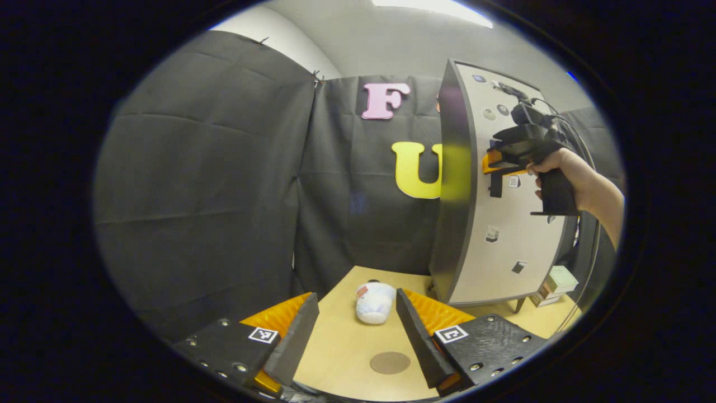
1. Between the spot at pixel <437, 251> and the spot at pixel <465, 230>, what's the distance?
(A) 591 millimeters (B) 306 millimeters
(B)
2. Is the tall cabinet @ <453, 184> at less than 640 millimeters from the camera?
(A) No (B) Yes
(B)
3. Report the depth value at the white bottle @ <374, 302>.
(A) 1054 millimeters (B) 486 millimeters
(B)
